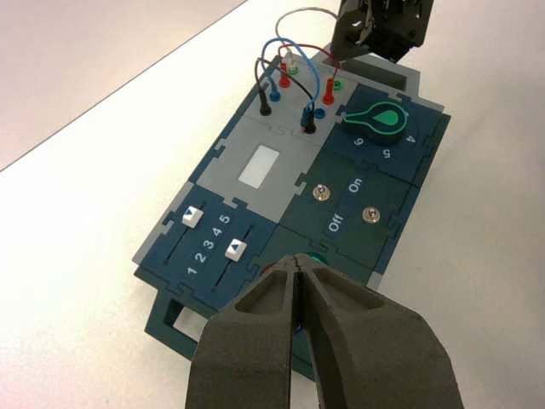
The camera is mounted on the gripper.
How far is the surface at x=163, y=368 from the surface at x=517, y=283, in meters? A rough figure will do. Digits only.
0.36

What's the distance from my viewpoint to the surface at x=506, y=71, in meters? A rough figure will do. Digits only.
0.49

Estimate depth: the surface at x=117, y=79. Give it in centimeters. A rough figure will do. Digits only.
50

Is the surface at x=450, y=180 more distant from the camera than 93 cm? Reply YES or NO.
NO

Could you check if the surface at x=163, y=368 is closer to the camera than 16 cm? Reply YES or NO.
NO

